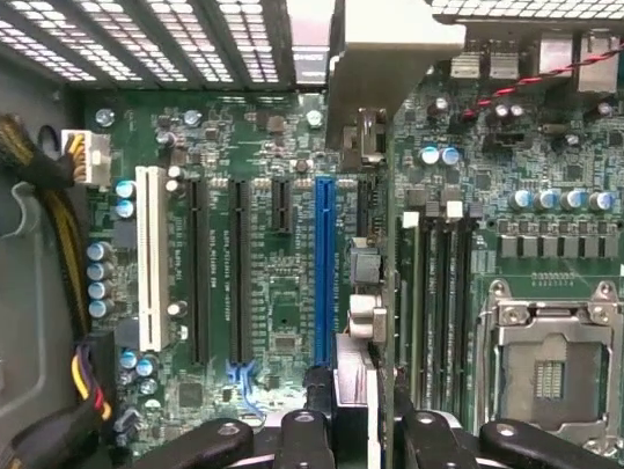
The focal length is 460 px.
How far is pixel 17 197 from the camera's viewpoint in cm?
17.5

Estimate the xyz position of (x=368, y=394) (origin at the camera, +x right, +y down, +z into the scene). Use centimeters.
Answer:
(1.5, 4.2, 11.7)

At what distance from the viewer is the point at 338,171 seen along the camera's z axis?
0.223m

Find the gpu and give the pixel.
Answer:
[368, 272]

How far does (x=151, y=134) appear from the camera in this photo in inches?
8.77

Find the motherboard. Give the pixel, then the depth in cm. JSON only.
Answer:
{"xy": [271, 314], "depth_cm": 22.5}

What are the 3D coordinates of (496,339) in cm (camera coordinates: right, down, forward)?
(9.2, 5.3, 22.1)

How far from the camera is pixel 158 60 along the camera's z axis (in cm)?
18.2

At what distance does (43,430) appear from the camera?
0.166 meters

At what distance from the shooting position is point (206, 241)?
22.2 cm

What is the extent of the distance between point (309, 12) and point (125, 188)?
11.7 cm

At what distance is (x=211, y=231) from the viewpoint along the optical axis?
0.735 feet

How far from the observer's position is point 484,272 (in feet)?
0.734

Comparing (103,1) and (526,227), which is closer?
(103,1)

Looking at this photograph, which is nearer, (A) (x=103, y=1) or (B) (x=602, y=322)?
(A) (x=103, y=1)

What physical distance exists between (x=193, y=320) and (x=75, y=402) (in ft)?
0.236

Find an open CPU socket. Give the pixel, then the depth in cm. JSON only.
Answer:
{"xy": [550, 373], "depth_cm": 22.3}

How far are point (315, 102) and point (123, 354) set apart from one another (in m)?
0.153

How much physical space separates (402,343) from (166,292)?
117mm
